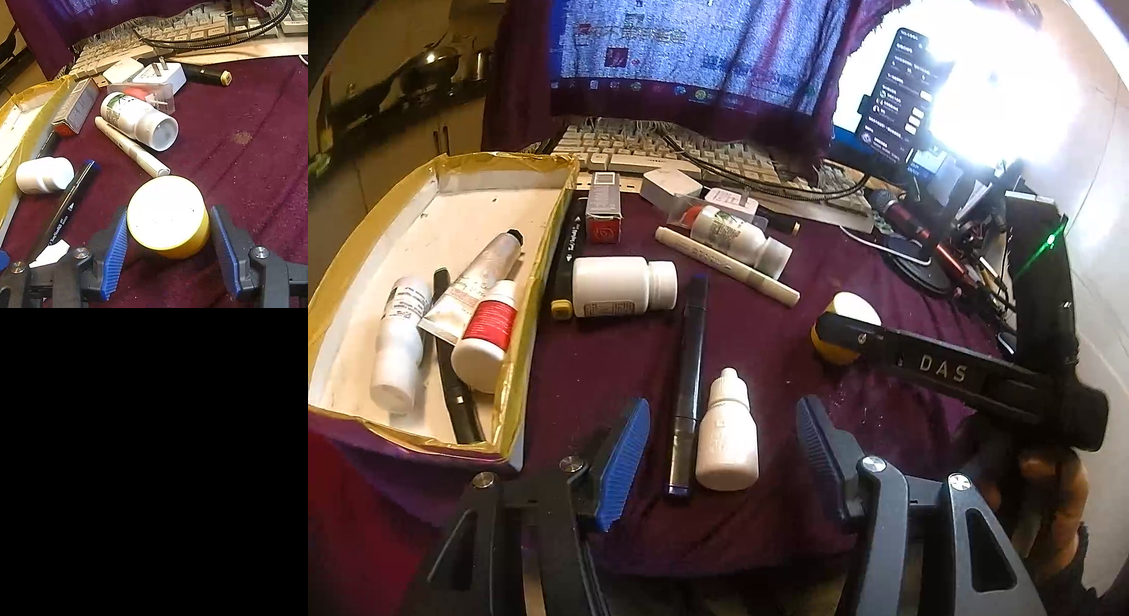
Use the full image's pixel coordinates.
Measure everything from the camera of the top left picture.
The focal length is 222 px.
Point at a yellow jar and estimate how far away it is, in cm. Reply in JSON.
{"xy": [166, 212], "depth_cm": 10.1}
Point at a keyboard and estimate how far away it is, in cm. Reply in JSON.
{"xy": [216, 21], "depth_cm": 25.4}
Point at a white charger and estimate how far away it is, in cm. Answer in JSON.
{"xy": [159, 75], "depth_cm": 21.3}
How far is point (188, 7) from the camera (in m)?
0.274
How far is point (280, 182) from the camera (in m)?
0.123
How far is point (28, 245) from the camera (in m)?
0.161
